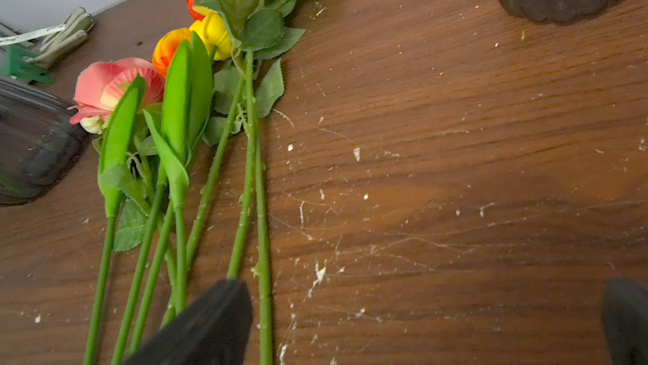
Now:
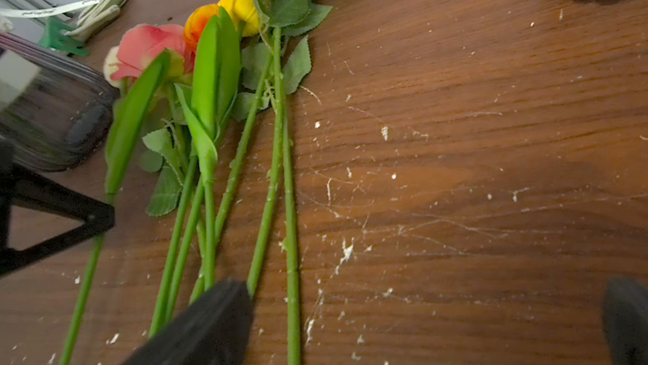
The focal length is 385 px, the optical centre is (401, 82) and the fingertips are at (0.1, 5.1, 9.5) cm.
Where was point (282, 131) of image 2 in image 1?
[255, 155]
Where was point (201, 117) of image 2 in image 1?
[172, 143]
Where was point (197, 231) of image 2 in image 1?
[165, 261]
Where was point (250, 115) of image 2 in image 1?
[222, 140]
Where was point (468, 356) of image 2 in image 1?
out of view
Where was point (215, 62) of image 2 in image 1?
[186, 87]
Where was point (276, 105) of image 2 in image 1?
[248, 129]
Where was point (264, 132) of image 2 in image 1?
[237, 156]
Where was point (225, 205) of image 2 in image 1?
[195, 233]
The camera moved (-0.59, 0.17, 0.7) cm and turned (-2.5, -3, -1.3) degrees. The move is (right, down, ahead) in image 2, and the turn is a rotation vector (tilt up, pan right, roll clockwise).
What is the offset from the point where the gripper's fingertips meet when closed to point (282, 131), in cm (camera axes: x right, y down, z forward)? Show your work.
In image 1: (255, 155)
Lens distortion: small
With the camera's turn undone = (255, 155) rotated by (2.5, 3, 1.3) degrees = (277, 134)
Parallax in x = 277 - 282 = -5 px, too small to triangulate
Depth by eye: about 27.8 cm
Right of the camera: about -8.7 cm
Down from the camera: about 3.3 cm
Offset = (right, down, depth) - fingertips = (-8.7, 3.3, 27.8) - (0.1, 5.1, 9.5) = (-8.8, -1.8, 18.3) cm
If I closed now, would that point be between the fingertips? no
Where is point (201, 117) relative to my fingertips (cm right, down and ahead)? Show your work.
In image 1: (172, 143)
Lens distortion: small
With the camera's turn undone = (172, 143) rotated by (2.5, 3, 1.3) degrees = (199, 120)
Parallax in y = 120 - 117 = 3 px, too small to triangulate
Depth by eye: about 28.1 cm
Right of the camera: about -14.7 cm
Down from the camera: about 2.4 cm
Offset = (right, down, depth) - fingertips = (-14.7, 2.4, 28.1) - (0.1, 5.1, 9.5) = (-14.8, -2.7, 18.6) cm
If I closed now, would that point be between the fingertips? no
